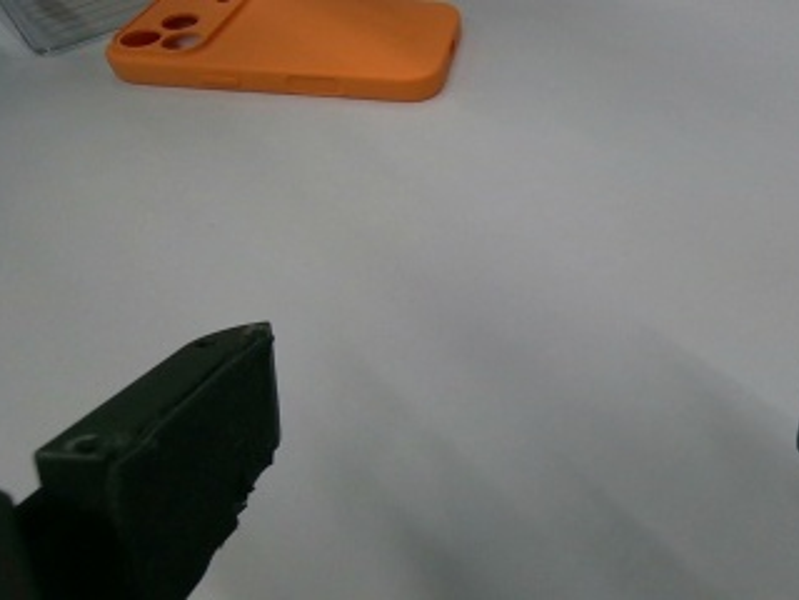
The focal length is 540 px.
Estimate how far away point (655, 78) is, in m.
0.24
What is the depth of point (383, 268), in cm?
17.4
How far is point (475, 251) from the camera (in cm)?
17.7
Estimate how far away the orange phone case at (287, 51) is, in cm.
23.8
